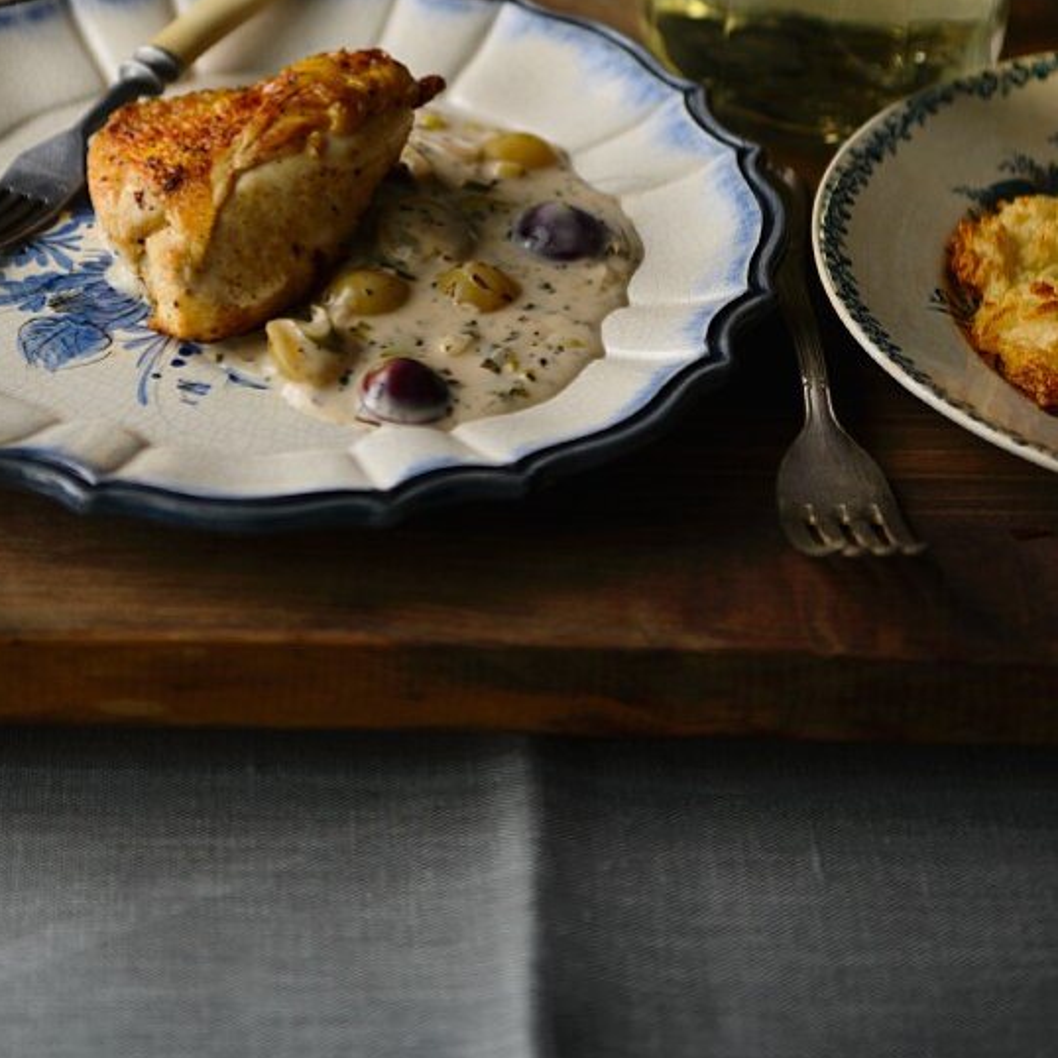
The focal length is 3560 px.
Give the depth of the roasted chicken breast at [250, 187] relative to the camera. approximately 847 mm
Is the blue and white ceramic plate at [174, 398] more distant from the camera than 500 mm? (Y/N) Y
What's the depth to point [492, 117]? approximately 952 mm
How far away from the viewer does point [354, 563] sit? approximately 789 mm
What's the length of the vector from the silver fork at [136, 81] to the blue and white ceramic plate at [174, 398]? approximately 141 mm
